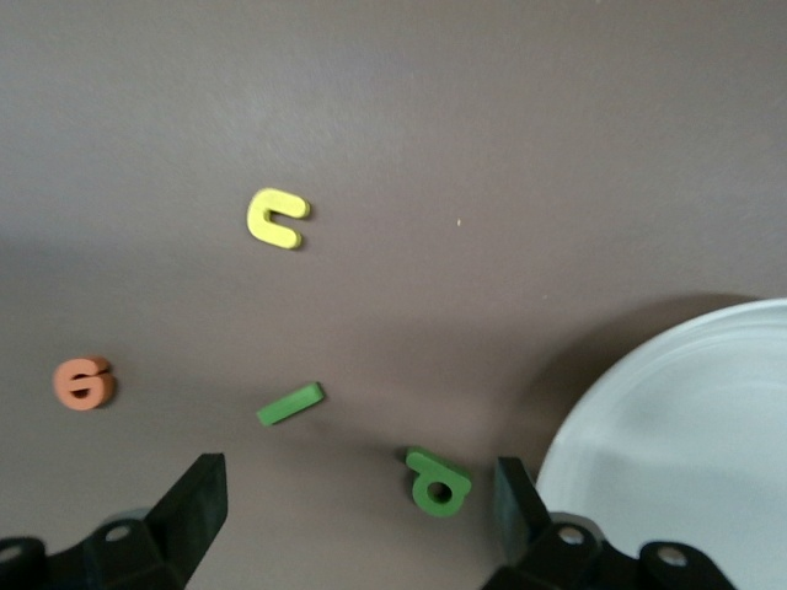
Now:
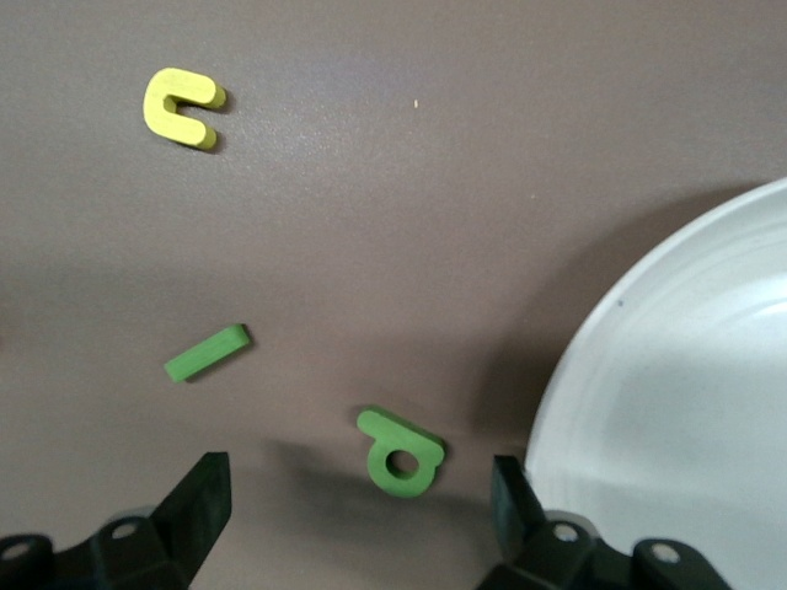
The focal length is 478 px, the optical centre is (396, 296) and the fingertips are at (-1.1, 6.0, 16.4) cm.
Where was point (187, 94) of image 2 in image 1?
[283, 209]
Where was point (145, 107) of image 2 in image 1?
[249, 218]
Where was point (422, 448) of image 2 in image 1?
[454, 481]
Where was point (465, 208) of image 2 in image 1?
[492, 302]
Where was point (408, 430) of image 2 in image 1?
[444, 467]
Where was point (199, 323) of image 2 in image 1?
[285, 381]
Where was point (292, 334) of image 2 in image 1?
[356, 391]
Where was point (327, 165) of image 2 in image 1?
[387, 261]
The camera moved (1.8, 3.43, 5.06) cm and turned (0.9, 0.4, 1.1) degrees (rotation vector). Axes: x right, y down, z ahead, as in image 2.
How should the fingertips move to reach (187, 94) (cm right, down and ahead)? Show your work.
In image 1: (283, 209)
Lens distortion: small
With the camera's turn undone = (283, 209) rotated by (-0.9, -0.4, -1.1) degrees = (278, 219)
Parallax in y = 219 - 94 = 125 px
Pixels from centre = 219 - 296 = -77 px
Depth = (focal length * move down - pixels from centre * move ahead) / parallax = (478 * 3.43 - (-77) * 5.06) / 125 = (1639.54 - (-389.62)) / 125 = 2029.16 / 125 = 16.2 cm
Right of the camera ~ -7.2 cm
Down from the camera ~ -7.0 cm
From the fingertips = (right, down, depth) - fingertips = (-7.2, -7.0, 16.2) - (-1.1, 6.0, 16.4) = (-6.1, -13.0, -0.2) cm
Would closing now pinch that exact spot? no
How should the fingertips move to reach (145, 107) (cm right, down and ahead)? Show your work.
In image 1: (249, 218)
Lens distortion: small
With the camera's turn undone = (249, 218) rotated by (-0.9, -0.4, -1.1) degrees = (244, 228)
Parallax in y = 228 - 107 = 121 px
Pixels from centre = 228 - 296 = -68 px
Depth = (focal length * move down - pixels from centre * move ahead) / parallax = (478 * 3.43 - (-68) * 5.06) / 121 = (1639.54 - (-344.08)) / 121 = 1983.62 / 121 = 16.4 cm
Right of the camera = (x - centre x) * depth / focal length = (145 - 396) * 16.4 / 478 = -8.6 cm
Down from the camera = (y - centre y) * depth / focal length = (107 - 296) * 16.4 / 478 = -6.5 cm
From the fingertips = (right, down, depth) - fingertips = (-8.6, -6.5, 16.4) - (-1.1, 6.0, 16.4) = (-7.5, -12.5, 0.0) cm
Would closing now pinch that exact spot? no
